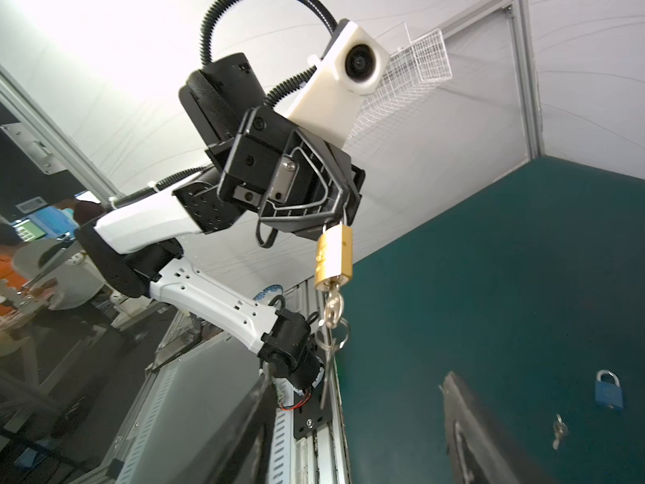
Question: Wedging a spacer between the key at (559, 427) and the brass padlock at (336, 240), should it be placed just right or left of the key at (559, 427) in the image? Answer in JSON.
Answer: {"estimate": "left"}

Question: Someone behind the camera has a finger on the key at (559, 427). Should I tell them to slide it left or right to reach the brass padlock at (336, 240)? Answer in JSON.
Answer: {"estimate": "left"}

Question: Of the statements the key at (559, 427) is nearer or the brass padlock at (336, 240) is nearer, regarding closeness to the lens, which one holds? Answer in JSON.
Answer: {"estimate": "the brass padlock is nearer"}

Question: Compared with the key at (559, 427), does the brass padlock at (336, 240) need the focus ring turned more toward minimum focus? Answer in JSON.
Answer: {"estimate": "yes"}

